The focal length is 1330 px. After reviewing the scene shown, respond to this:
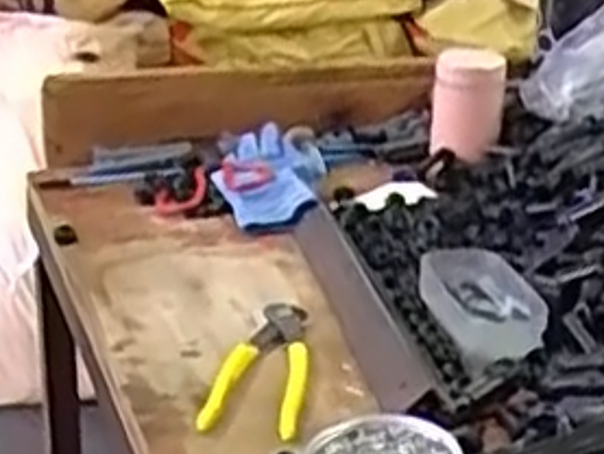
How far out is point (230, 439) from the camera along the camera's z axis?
0.800 metres

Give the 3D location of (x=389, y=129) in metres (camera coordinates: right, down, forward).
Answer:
(0.083, -0.092, 1.259)

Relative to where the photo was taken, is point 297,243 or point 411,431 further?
point 297,243

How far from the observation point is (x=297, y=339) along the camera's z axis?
0.911 m

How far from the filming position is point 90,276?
1018 mm

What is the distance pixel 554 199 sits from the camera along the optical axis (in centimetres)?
103.6

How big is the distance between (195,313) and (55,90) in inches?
12.92

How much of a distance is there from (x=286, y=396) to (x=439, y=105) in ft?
1.418

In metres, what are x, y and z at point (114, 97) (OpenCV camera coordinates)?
(-0.165, -0.114, 1.180)

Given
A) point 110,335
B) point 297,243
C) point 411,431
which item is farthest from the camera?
point 297,243

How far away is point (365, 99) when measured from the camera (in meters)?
1.258

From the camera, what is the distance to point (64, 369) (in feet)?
3.996

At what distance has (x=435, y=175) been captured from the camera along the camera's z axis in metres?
1.186

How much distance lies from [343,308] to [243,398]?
0.454 feet

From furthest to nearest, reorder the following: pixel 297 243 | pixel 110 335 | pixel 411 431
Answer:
pixel 297 243
pixel 110 335
pixel 411 431

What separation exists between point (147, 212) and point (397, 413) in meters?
0.367

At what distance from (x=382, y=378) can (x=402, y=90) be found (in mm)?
472

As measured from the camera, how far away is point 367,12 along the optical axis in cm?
220.6

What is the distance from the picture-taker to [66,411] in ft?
4.001

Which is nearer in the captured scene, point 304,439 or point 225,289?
point 304,439

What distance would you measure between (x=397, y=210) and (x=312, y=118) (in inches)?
7.58

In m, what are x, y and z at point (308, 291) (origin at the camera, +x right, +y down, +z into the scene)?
(0.005, 0.048, 0.988)

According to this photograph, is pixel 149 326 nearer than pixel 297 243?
Yes
